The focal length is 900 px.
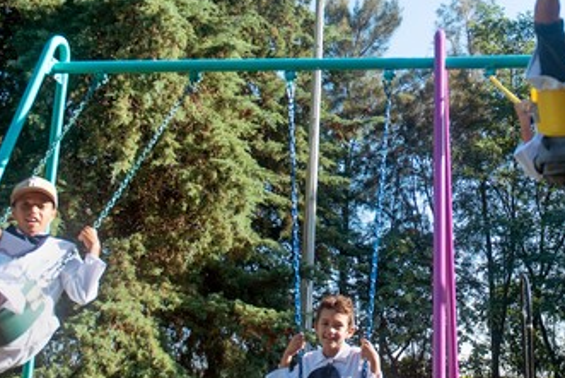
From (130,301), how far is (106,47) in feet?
12.0

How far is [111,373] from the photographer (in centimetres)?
1279

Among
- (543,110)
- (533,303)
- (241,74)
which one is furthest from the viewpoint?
(533,303)

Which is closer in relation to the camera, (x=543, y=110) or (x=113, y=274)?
(x=543, y=110)

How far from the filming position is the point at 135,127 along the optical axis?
13.2 metres

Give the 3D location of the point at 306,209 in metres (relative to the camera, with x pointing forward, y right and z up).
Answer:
(16.18, 0.44, -0.36)

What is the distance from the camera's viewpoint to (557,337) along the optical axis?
788 inches

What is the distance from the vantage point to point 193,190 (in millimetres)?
14006

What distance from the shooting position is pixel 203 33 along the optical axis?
14218 millimetres

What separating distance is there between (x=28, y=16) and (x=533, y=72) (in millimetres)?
11434

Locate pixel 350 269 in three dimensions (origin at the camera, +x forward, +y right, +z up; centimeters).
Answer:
(1695, 129, -150)

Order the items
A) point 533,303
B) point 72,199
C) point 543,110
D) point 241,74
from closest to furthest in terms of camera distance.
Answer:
point 543,110, point 72,199, point 241,74, point 533,303

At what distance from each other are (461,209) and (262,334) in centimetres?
734

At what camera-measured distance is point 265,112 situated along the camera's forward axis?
15.9 metres

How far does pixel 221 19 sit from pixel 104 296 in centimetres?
454

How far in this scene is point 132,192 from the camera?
46.9ft

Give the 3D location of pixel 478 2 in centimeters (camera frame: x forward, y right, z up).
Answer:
(2151, 474, 452)

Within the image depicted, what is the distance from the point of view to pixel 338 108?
20.2 metres

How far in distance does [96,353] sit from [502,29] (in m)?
12.5

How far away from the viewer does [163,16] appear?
42.8 feet

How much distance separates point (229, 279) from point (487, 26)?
9520 mm

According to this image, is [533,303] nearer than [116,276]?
No

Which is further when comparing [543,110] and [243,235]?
[243,235]
